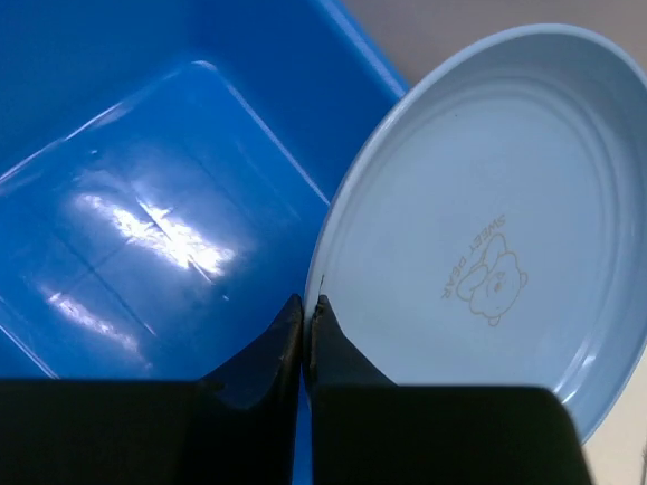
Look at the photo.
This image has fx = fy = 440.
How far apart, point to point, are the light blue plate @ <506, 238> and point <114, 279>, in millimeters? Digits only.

260

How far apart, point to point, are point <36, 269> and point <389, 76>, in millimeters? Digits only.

270

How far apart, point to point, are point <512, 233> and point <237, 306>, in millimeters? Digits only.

219

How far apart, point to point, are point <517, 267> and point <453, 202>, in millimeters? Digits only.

47

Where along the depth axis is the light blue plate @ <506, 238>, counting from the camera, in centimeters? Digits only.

17.5

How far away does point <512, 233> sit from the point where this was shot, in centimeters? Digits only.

17.6

